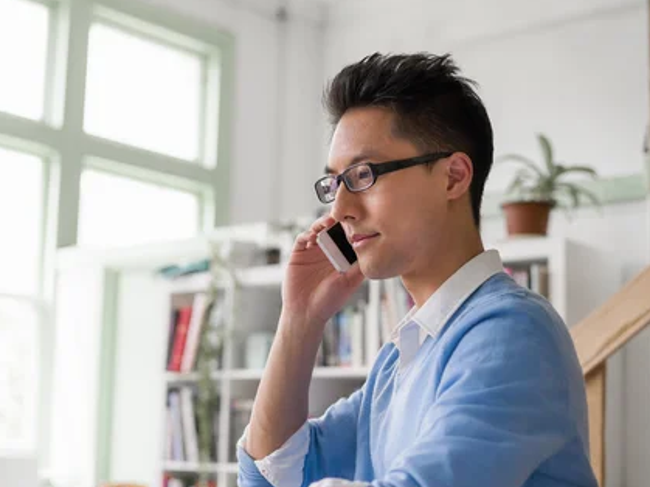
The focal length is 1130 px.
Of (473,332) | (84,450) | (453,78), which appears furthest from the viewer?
(84,450)

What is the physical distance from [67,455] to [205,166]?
6.75 feet

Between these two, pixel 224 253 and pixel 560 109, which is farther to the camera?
pixel 560 109

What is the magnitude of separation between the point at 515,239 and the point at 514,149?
2.12m

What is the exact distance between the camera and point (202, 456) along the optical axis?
541 centimetres

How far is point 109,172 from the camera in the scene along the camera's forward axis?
22.2 feet

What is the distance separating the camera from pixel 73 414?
6.25 metres

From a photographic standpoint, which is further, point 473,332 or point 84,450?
point 84,450

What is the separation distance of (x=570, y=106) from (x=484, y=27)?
0.82m

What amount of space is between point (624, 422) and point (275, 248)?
181cm

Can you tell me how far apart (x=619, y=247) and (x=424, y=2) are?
2716mm

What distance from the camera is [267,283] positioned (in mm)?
5330

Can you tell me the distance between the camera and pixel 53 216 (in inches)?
252

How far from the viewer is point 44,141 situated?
6.33 meters

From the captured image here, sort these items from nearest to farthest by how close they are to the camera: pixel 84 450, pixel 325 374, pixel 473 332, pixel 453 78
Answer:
pixel 473 332, pixel 453 78, pixel 325 374, pixel 84 450

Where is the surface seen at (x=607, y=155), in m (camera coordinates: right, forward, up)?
(1.53, 6.24, 0.48)

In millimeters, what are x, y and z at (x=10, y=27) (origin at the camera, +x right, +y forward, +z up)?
(-1809, 6451, 1244)

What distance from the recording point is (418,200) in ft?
5.12

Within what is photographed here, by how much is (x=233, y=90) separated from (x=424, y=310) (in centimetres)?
608

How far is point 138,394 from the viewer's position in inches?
240

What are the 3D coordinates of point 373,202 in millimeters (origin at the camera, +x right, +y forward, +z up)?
(65, 1545, 56)

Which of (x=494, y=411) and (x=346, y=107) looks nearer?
(x=494, y=411)

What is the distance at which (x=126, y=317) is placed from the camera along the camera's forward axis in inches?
246
